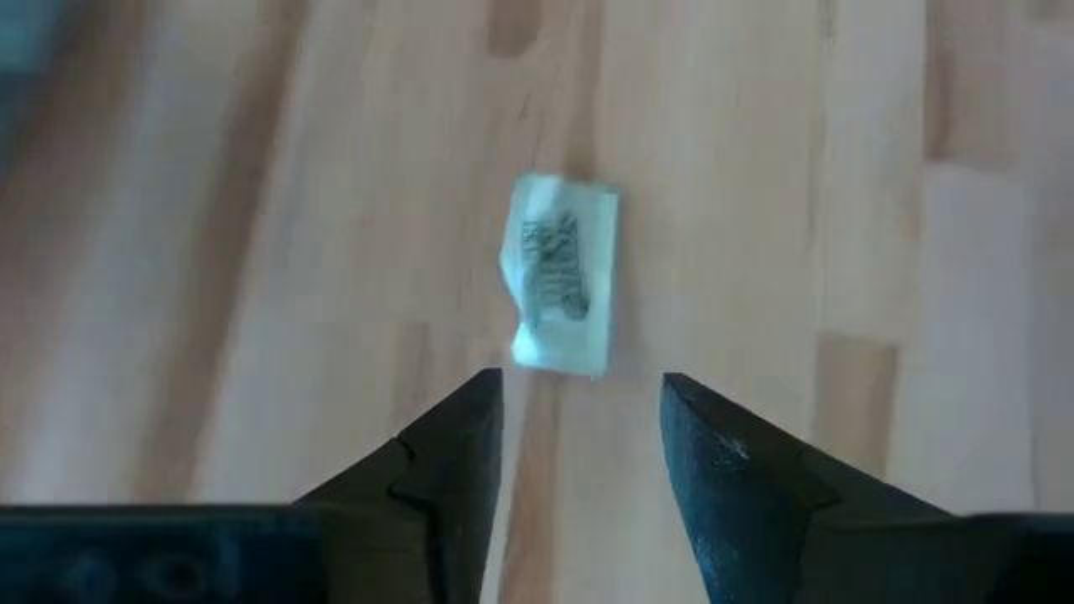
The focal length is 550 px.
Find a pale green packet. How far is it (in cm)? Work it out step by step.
Position in the image: (557, 254)
Edge pixels: (552, 369), (562, 178)
Size in pixels = √((562 − 552)² + (369 − 178)²) = 191 px
True size ≈ 6.3 cm
Distance = focal length × true size ÷ size in pixels = 550 × 6.3 ÷ 191 = 18.1 cm
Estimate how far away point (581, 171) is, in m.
0.189
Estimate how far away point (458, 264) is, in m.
0.179
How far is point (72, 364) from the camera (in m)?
0.161
